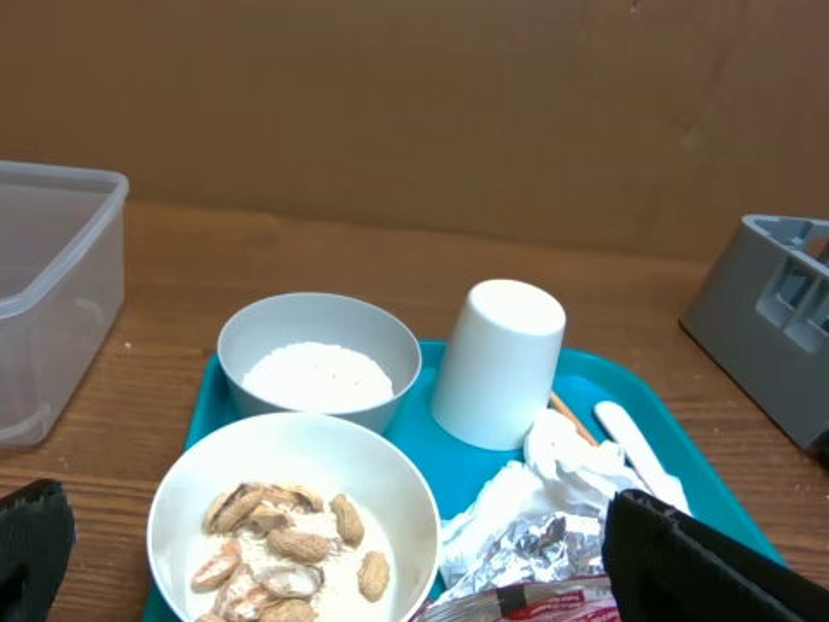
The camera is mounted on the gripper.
Measured end to end, the matte cylindrical cup located at column 489, row 399 is approximately 4 in.
Ranking the thin wooden stick located at column 555, row 399 and the small white bowl located at column 297, row 448 by depth, the farther comes out as the thin wooden stick.
Measured from the camera, the matte cylindrical cup located at column 489, row 399 is 13 in away.
